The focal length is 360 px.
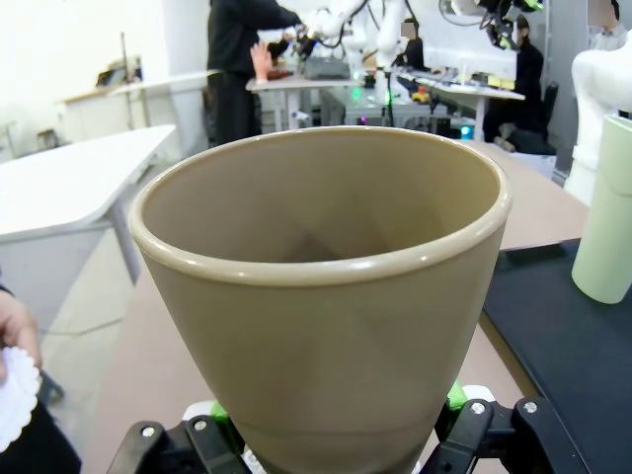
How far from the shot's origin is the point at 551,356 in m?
0.21

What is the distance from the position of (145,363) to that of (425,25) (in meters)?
2.33

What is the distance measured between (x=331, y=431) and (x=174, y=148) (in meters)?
3.73

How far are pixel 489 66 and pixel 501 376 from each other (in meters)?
2.10

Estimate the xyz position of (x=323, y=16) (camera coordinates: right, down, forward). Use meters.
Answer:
(0.048, -1.233, 1.705)

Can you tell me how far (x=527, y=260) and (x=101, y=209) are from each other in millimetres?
581

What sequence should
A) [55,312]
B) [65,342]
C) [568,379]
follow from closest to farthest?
[568,379] < [65,342] < [55,312]

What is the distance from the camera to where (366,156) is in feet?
0.37

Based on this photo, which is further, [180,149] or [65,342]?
[180,149]

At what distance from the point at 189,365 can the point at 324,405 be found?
0.19 m

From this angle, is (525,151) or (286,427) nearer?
(286,427)

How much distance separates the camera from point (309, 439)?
7.5cm

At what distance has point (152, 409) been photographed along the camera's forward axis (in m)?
0.20

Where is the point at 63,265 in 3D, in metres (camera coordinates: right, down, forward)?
(-1.579, 0.145, 1.886)

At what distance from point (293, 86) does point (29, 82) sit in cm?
463.1

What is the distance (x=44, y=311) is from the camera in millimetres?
1506

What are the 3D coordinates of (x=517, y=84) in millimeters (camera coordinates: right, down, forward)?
(1314, -1019, 1919)

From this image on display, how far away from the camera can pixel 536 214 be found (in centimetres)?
40.2

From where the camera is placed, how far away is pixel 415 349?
0.06m

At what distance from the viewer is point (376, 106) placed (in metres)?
1.90

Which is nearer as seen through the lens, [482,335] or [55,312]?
[482,335]

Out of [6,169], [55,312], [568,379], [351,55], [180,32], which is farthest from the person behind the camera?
[180,32]

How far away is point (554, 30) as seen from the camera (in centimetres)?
241.6
